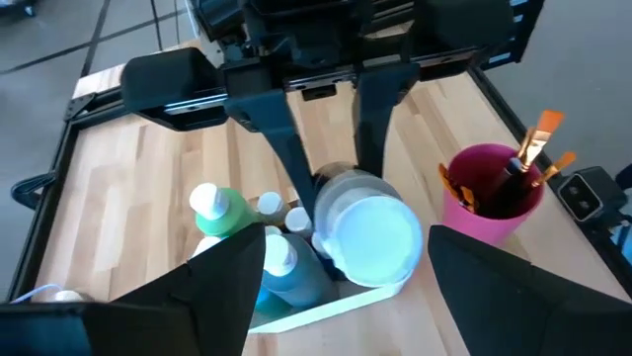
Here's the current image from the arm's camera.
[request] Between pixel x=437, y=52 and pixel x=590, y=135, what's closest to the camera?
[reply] pixel x=437, y=52
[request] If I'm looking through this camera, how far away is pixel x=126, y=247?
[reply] 0.473 m
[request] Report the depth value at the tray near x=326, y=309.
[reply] 0.311 m
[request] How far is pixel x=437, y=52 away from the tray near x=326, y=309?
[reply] 0.246 m
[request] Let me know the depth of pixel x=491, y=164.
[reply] 0.295 m
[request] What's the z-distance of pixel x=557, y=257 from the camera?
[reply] 0.343 m
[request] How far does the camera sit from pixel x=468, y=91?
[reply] 0.485 m
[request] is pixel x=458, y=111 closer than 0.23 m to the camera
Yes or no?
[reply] no
